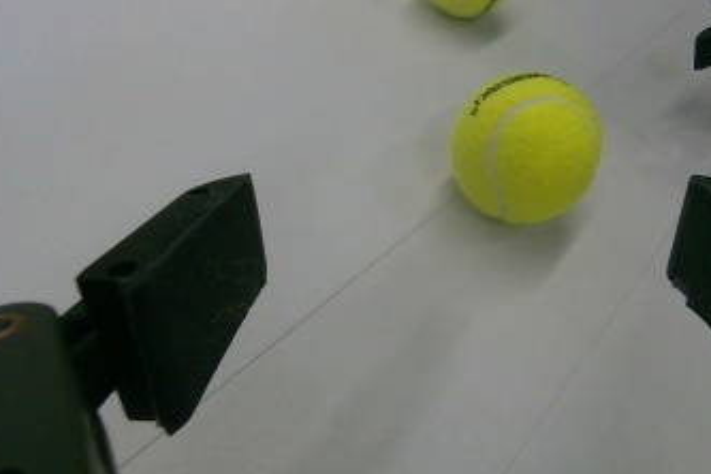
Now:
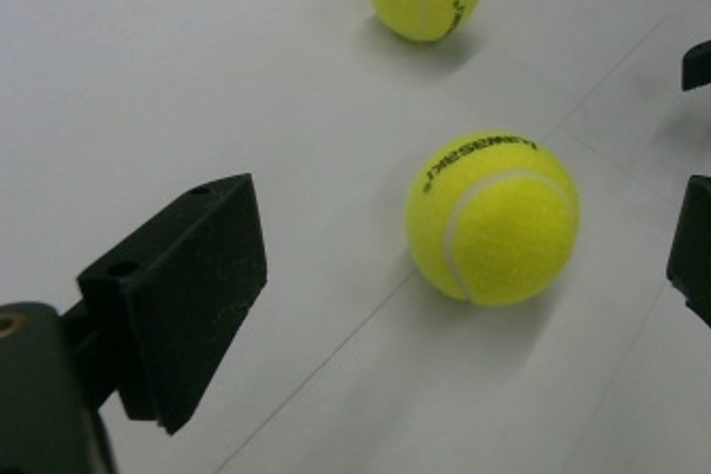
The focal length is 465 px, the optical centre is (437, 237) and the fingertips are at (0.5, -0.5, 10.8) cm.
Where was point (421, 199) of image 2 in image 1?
[469, 121]
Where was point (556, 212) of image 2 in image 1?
[583, 133]
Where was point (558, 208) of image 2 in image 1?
[585, 130]
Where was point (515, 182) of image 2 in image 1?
[550, 105]
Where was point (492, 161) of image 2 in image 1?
[531, 88]
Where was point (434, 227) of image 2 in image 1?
[479, 142]
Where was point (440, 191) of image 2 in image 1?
[486, 111]
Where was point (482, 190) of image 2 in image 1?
[522, 110]
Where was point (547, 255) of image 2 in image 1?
[574, 168]
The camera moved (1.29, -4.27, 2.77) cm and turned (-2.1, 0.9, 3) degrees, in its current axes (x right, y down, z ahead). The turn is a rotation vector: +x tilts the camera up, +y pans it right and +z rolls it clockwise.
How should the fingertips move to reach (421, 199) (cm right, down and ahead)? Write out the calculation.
Match in image 1: (469, 121)
Lens distortion: small
Without the rotation = (469, 121) rotated by (2.1, -0.9, -3) degrees = (455, 101)
Disparity in y = 101 - 199 = -98 px
Pixels from centre = 101 - 237 = -136 px
Depth = (focal length × move down - pixels from centre × move ahead) / disparity = (465 × (-4.27) - (-136) × 2.77) / (-98) = (-1985.55 - (-376.72)) / (-98) = -1608.83 / (-98) = 16.4 cm
Right of the camera = (x - centre x) × depth / focal length = (421 - 437) × 16.4 / 465 = -0.6 cm
Down from the camera = (y - centre y) × depth / focal length = (199 - 237) × 16.4 / 465 = -1.3 cm
From the fingertips = (right, down, depth) - fingertips = (-0.6, -1.3, 16.4) - (0.5, -0.5, 10.8) = (-1.1, -0.8, 5.6) cm
Would closing now pinch that exact spot? no
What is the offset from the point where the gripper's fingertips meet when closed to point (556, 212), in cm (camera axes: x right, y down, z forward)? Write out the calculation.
Match in image 1: (583, 133)
Lens distortion: small
Without the rotation = (583, 133) rotated by (2.1, -0.9, -3) degrees = (570, 108)
Disparity in y = 108 - 212 = -104 px
Pixels from centre = 108 - 237 = -129 px
Depth = (focal length × move down - pixels from centre × move ahead) / disparity = (465 × (-4.27) - (-129) × 2.77) / (-104) = (-1985.55 - (-357.33)) / (-104) = -1628.22 / (-104) = 15.7 cm
Right of the camera = (x - centre x) × depth / focal length = (556 - 437) × 15.7 / 465 = 4.0 cm
Down from the camera = (y - centre y) × depth / focal length = (212 - 237) × 15.7 / 465 = -0.8 cm
From the fingertips = (right, down, depth) - fingertips = (4.0, -0.8, 15.7) - (0.5, -0.5, 10.8) = (3.5, -0.3, 4.9) cm
Would closing now pinch that exact spot? no
